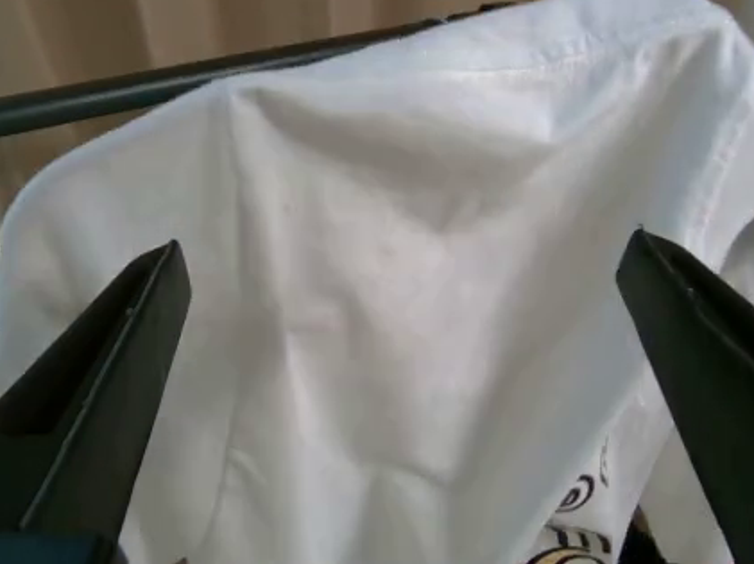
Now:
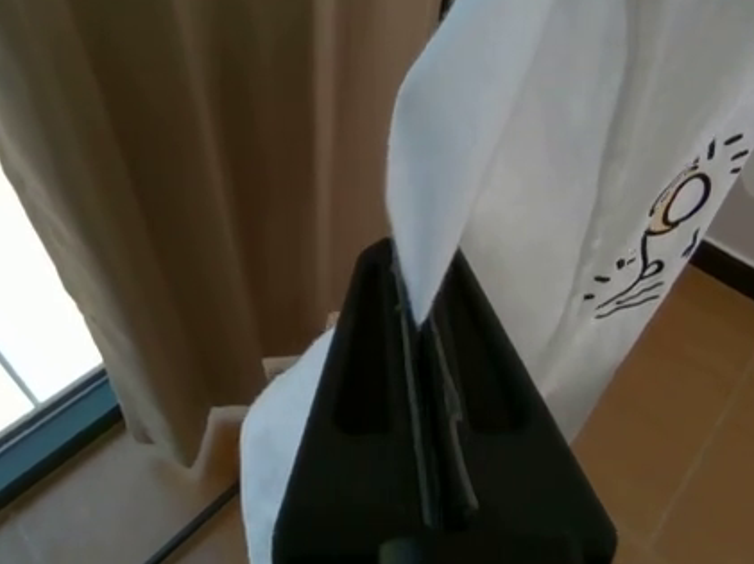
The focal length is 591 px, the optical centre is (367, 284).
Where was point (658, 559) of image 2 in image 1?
out of view
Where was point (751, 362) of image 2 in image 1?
out of view
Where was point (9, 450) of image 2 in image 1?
out of view
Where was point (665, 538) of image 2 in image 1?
out of view
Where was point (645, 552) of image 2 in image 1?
out of view
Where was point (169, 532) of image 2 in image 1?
out of view
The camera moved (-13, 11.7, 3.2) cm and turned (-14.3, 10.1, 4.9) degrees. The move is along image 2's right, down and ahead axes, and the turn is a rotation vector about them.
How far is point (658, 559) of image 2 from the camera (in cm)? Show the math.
In image 1: out of view, so can't triangulate
Depth by eye ≈ 109.1 cm
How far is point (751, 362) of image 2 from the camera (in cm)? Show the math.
In image 1: out of view, so can't triangulate
Depth by eye ≈ 139.7 cm
